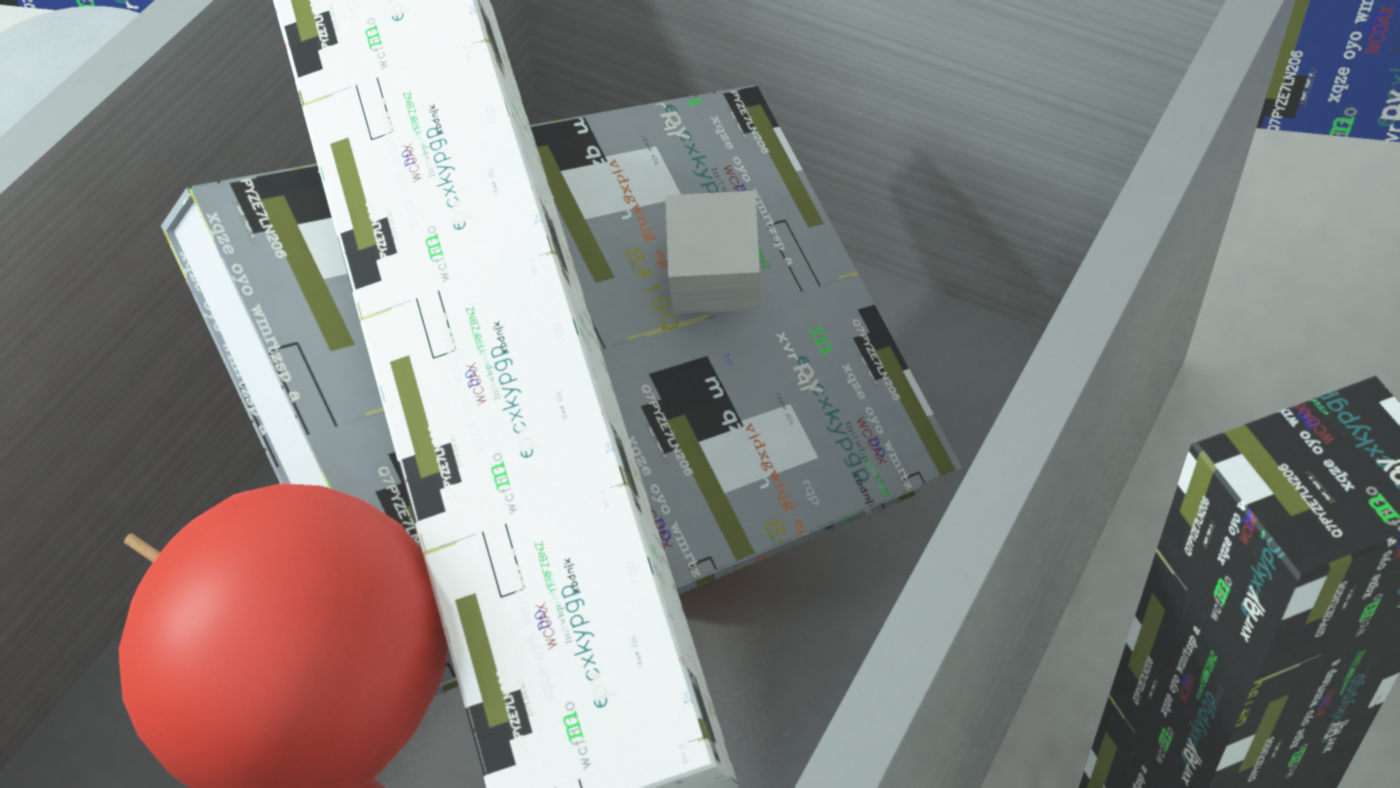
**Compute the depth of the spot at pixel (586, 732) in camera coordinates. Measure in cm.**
36.9 centimeters

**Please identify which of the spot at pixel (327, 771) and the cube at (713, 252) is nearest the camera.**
The spot at pixel (327, 771)

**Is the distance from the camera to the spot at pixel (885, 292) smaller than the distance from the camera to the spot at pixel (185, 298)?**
Nope

